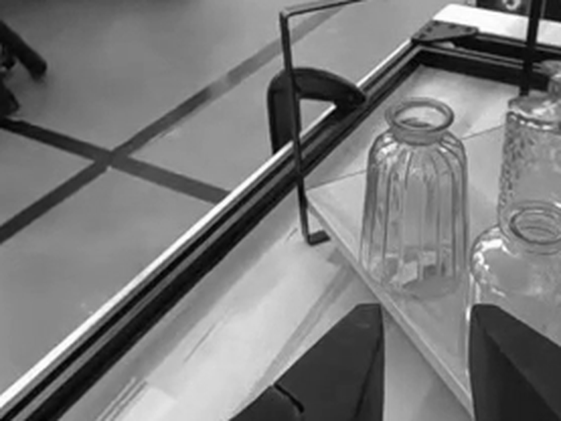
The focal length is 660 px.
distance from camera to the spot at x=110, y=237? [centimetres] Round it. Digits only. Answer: 191
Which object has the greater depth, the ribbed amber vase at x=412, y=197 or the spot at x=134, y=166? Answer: spot at x=134, y=166
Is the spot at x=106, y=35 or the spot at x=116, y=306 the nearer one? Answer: spot at x=116, y=306
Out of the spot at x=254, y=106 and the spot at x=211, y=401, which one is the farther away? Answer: spot at x=254, y=106
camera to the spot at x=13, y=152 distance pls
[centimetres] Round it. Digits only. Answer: 232
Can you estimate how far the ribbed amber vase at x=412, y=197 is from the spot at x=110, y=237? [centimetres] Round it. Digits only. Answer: 165
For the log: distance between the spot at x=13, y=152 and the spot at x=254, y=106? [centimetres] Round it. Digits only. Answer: 82
